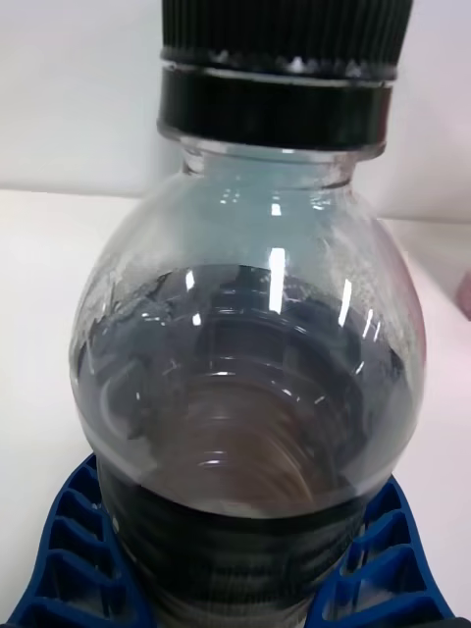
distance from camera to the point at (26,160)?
~41.6 cm
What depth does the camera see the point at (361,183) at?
~45.5 cm
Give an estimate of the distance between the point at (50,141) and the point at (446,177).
~45.3 cm
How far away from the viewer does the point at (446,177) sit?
~45.7 cm
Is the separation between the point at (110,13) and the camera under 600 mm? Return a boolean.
True
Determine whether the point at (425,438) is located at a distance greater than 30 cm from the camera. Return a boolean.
False
